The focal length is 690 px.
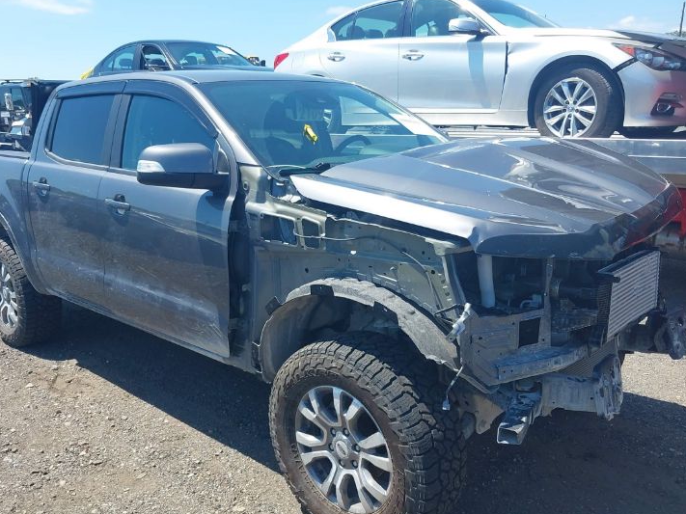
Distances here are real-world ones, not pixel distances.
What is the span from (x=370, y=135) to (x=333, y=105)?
289 millimetres

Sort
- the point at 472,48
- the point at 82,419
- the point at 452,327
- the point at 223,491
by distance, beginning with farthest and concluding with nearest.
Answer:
the point at 472,48 > the point at 82,419 > the point at 223,491 > the point at 452,327

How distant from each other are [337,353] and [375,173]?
0.82 meters

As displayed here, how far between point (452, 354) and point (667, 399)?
2454mm

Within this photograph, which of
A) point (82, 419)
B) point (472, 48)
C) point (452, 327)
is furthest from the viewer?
point (472, 48)

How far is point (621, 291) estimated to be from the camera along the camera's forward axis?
9.78 feet

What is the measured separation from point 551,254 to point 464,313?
15.4 inches

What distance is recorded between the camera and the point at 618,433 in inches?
153

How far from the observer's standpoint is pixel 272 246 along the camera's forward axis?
3.14m

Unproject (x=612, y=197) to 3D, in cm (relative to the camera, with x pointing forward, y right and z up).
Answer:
(305, 117, 26)

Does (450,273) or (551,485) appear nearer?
(450,273)

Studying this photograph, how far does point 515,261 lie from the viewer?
2.89 meters

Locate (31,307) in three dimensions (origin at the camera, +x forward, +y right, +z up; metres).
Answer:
(4.99, -2.27, -0.36)

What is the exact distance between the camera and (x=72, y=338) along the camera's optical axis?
547cm

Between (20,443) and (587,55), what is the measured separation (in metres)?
5.23

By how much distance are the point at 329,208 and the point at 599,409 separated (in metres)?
1.36

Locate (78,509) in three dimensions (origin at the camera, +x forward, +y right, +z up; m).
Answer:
(3.23, -1.25, -1.19)

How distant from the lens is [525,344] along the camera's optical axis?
277 centimetres

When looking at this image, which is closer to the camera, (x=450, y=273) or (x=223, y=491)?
(x=450, y=273)

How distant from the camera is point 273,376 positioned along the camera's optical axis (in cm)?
328

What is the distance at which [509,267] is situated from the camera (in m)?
2.89

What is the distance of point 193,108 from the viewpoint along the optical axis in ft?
11.9
